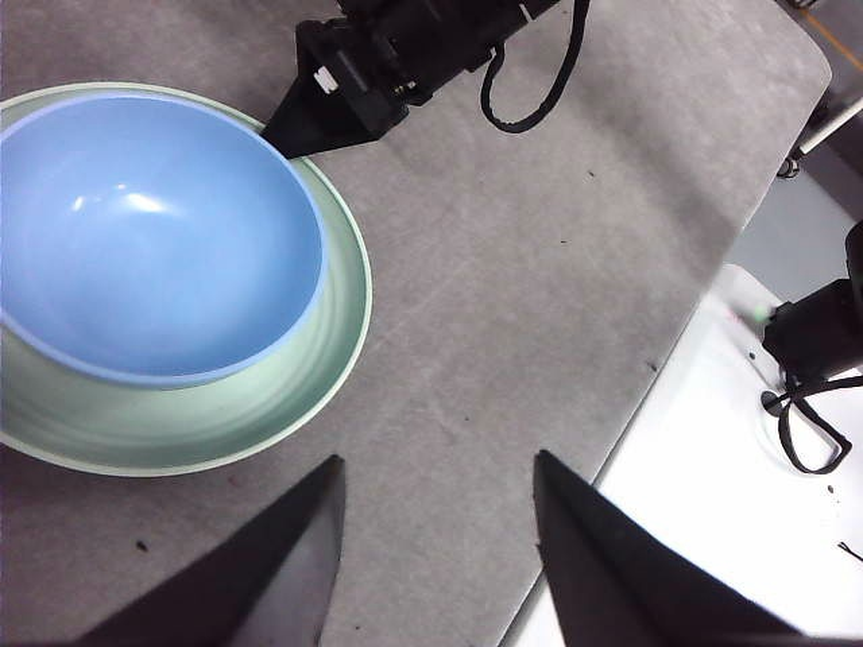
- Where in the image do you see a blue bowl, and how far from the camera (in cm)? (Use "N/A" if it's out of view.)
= x=150, y=236, 29.0 centimeters
